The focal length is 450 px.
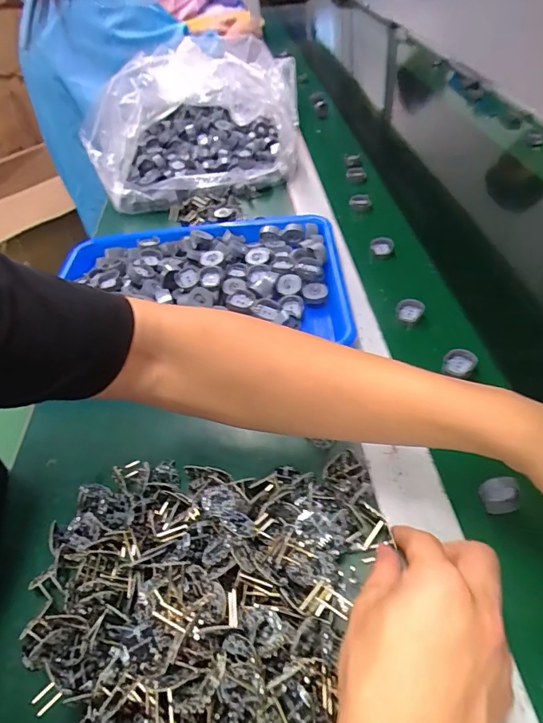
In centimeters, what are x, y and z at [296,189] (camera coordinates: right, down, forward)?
(3.9, -26.7, 69.0)

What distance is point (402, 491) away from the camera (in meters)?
0.330

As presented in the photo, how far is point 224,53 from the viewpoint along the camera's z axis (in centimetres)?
73.6

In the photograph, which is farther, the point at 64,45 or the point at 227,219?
the point at 64,45

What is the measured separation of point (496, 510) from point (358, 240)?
1.210 feet

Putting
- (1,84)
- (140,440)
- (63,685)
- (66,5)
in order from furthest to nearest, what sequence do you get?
(1,84) > (66,5) > (140,440) > (63,685)

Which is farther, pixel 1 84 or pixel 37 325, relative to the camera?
pixel 1 84

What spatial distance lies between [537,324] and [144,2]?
1.190m

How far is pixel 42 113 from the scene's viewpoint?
107.8 centimetres

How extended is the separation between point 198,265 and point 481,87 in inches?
28.15

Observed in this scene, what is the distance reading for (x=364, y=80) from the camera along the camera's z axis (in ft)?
6.872

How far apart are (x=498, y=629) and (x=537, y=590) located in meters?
0.119

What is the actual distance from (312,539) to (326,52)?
2.356 meters

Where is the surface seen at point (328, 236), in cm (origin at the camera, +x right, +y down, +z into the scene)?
(6.8, -14.9, 53.0)

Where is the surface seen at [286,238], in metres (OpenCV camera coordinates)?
(0.018, -0.153, 0.552)

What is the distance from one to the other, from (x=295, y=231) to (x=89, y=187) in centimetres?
81.6

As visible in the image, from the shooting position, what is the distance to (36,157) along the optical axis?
197.2 centimetres

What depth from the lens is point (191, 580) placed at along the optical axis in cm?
26.4

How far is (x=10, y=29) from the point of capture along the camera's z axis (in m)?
1.762

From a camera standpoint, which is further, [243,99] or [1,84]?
[1,84]

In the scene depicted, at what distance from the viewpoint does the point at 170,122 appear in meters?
0.768

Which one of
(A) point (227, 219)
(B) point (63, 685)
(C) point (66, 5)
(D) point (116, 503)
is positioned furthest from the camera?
(C) point (66, 5)

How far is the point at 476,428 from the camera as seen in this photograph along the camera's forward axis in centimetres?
24.9
